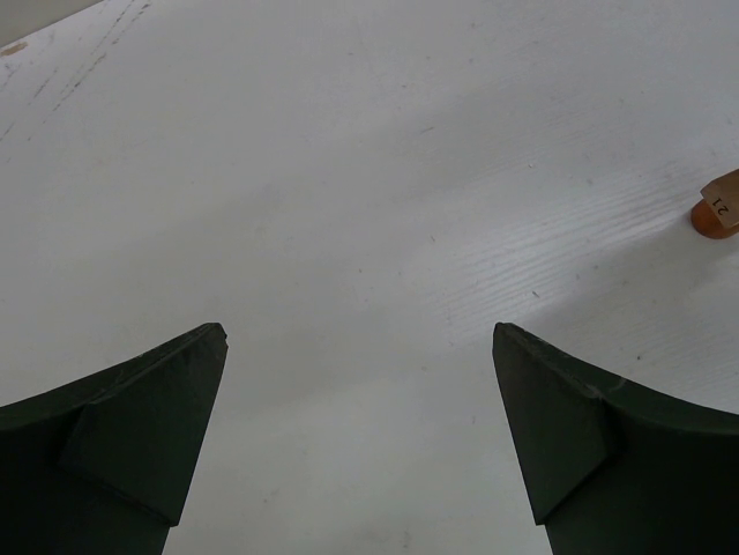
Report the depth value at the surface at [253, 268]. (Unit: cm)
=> I'd say 34.3 centimeters.
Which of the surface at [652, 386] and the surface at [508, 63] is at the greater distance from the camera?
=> The surface at [508, 63] lies farther out.
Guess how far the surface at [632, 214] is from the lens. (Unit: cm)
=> The camera is 30.3 centimeters from the surface at [632, 214].
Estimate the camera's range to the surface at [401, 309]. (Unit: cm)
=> 31.6 centimeters from the camera.
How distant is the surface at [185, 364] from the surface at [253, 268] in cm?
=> I get 22.8 centimeters.
